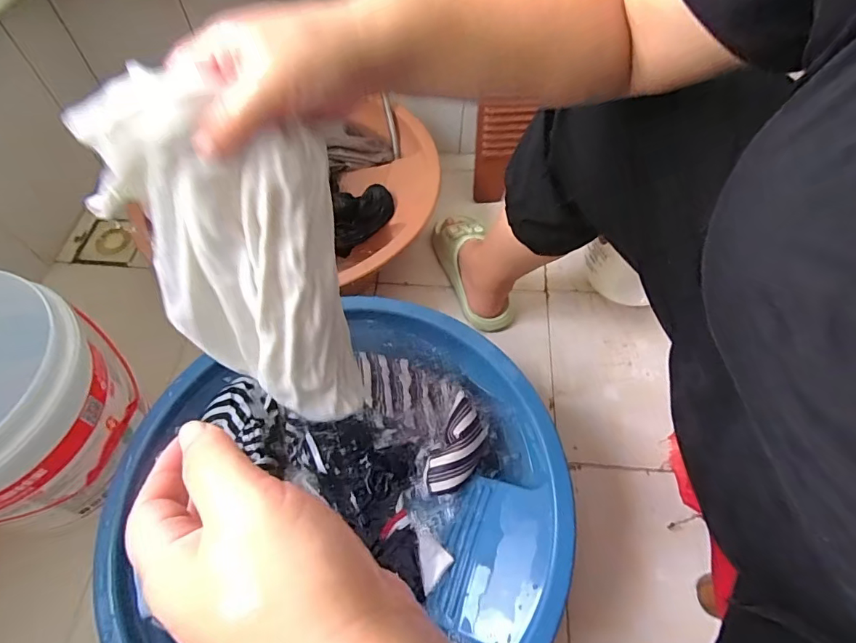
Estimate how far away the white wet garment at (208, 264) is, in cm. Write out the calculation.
Edge pixels: (122, 74), (362, 407)
Actual size ≈ 32.6 cm
Size in the image = √((362 - 122)² + (407 - 74)²) = 410 px
Focal length ≈ 470 px
Depth = focal length · actual size / size in the image = 470 · 32.6 / 410 = 37.4 cm
